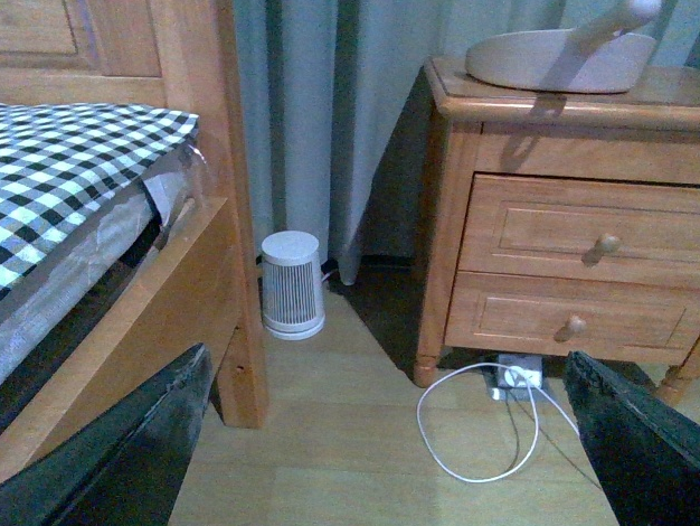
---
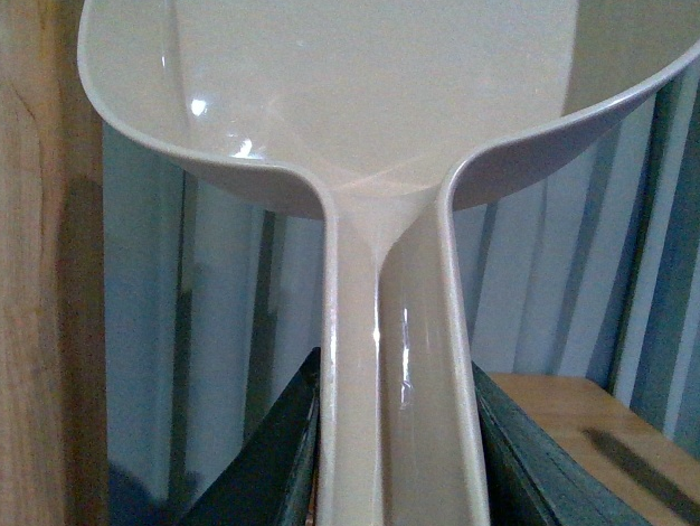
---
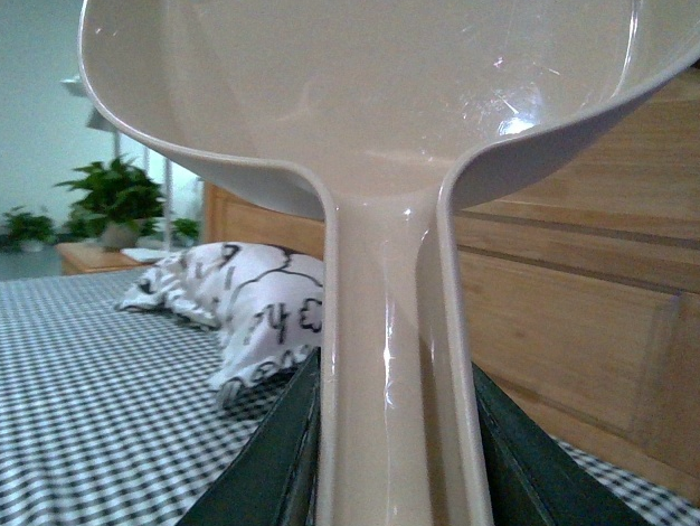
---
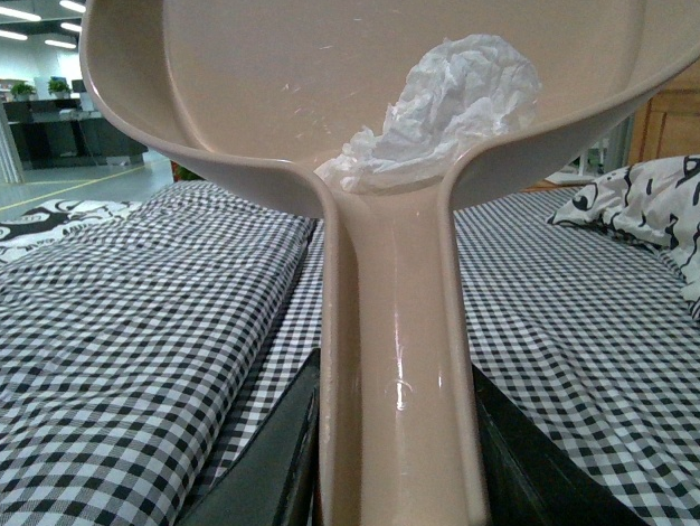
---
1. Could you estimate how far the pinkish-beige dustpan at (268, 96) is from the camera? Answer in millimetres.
191 mm
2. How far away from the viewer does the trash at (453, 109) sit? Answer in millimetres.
145 mm
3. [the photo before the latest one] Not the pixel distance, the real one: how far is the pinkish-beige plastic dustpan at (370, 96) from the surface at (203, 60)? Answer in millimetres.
80 mm
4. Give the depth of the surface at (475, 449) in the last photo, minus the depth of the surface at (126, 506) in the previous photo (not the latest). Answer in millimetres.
-374 mm
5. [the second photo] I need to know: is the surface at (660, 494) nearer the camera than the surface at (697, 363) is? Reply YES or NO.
YES
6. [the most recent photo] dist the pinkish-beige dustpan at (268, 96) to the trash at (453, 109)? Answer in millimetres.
85 mm
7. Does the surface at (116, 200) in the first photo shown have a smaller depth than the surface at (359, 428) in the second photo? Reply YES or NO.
NO
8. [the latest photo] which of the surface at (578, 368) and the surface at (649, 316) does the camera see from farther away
the surface at (649, 316)
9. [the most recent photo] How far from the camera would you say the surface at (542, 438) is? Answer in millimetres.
70 mm
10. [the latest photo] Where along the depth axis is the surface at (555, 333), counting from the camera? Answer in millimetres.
645 mm
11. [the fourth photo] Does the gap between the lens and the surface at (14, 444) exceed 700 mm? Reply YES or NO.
NO
